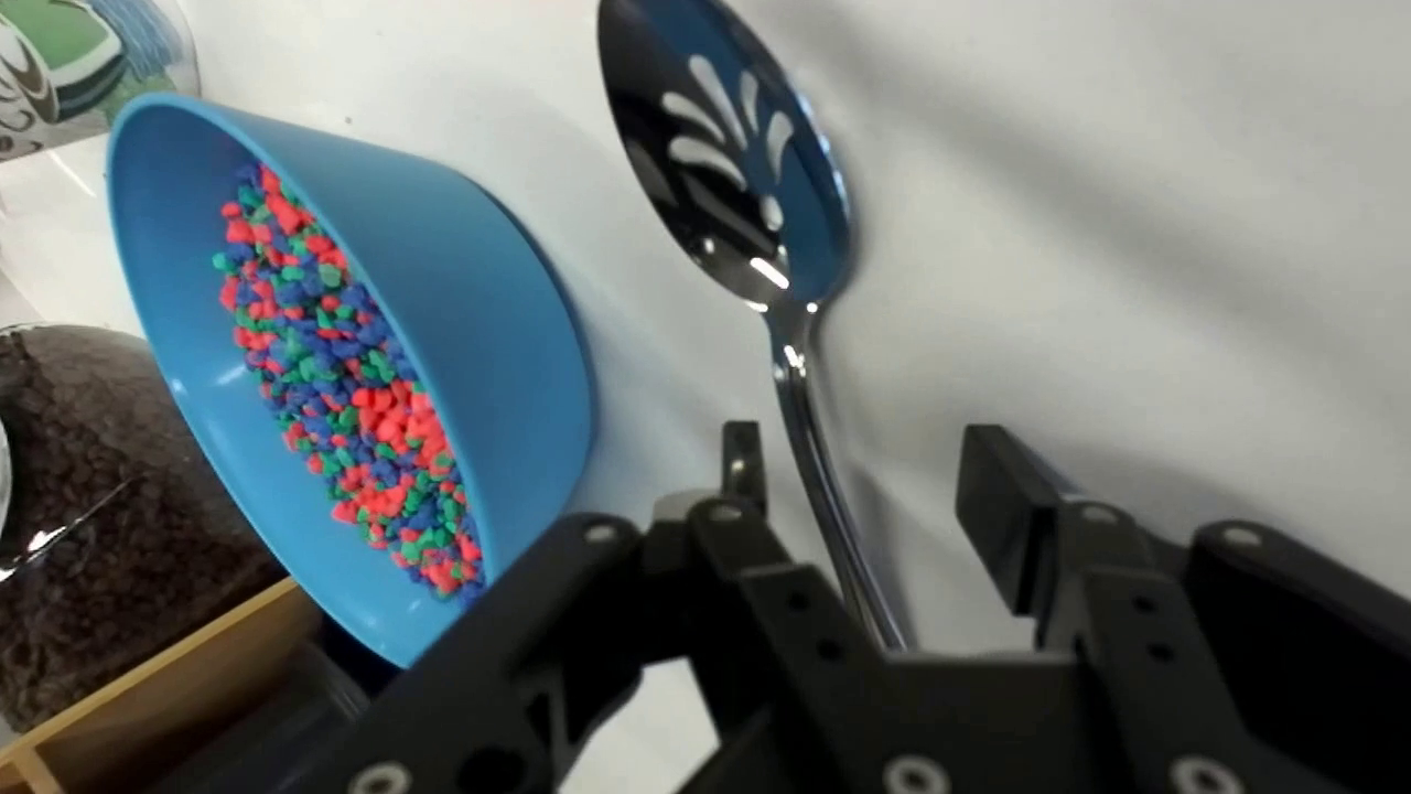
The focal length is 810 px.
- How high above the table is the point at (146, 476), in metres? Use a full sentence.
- Relative to the table, the height of the point at (146, 476) is 0.066 metres.
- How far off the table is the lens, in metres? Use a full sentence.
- The lens's height over the table is 0.146 metres.
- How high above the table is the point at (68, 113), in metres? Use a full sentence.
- The point at (68, 113) is 0.048 metres above the table.
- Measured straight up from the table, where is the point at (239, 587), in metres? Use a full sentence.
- The point at (239, 587) is 0.047 metres above the table.
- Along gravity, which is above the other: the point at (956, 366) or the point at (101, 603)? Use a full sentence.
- The one that's higher is the point at (101, 603).
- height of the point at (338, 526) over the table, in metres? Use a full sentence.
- The point at (338, 526) is 0.048 metres above the table.
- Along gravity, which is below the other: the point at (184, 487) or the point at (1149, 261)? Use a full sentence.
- The one that's lower is the point at (1149, 261).
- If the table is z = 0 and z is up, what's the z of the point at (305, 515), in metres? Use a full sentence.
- Measured up from the table, the point at (305, 515) is at 0.053 metres.
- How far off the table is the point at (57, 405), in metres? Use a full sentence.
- Relative to the table, the height of the point at (57, 405) is 0.076 metres.
